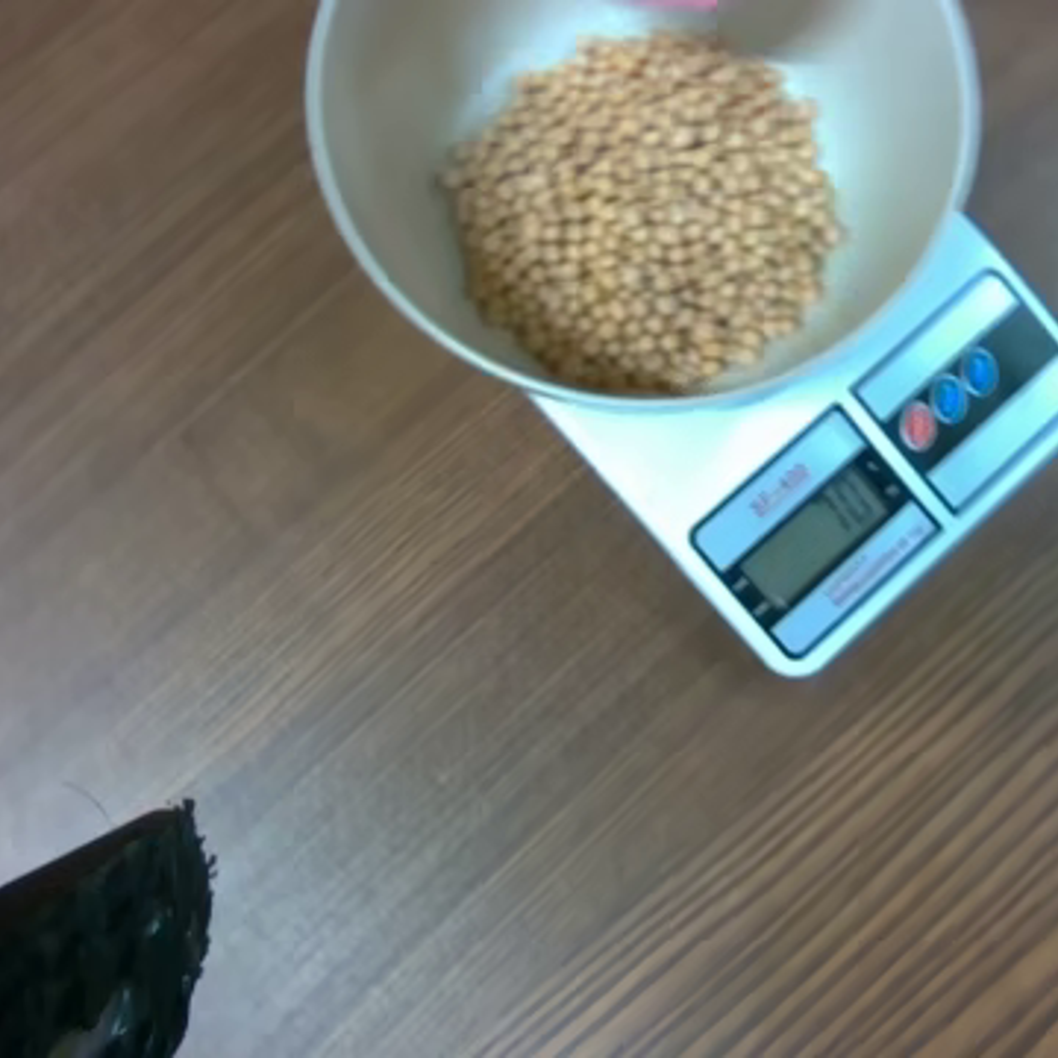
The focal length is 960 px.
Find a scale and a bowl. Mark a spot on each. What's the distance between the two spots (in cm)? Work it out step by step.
Scale: pixel (803, 495), depth ≈ 30.9 cm
Bowl: pixel (412, 69), depth ≈ 27.6 cm
Offset in the image plane ≈ 17.0 cm
Depth offset = 30.9 - 27.6 = 3.3 cm
Distance = sqrt(offset in the image plane^2 + depth offset^2) = sqrt(17.0^2 + 3.3^2) = 17.3 cm
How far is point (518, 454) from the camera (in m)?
0.328
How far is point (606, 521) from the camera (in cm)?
32.6
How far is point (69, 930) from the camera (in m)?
0.074
